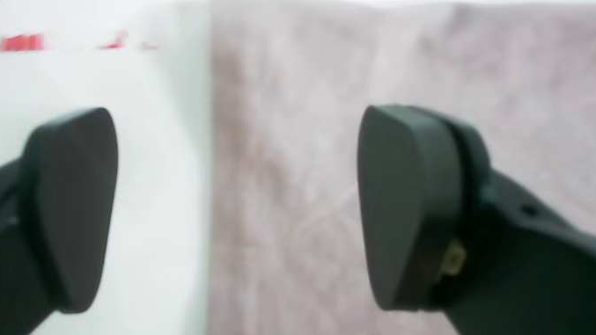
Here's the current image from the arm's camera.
Check whether the distance from the camera to the point at (434, 302) is below 70 millimeters.
(A) No
(B) Yes
(A)
Check whether the distance from the camera to the point at (156, 316) is below 100 millimeters.
(A) No
(B) Yes
(A)
Check whether the distance from the camera to the point at (455, 14) is below 90 millimeters.
(A) No
(B) Yes
(A)
Check whether the distance from the camera to the point at (181, 292) is below 340 millimeters.
(A) Yes
(B) No
(A)
Check whether the distance from the camera to the point at (340, 106) is below 400 millimeters.
(A) No
(B) Yes
(B)
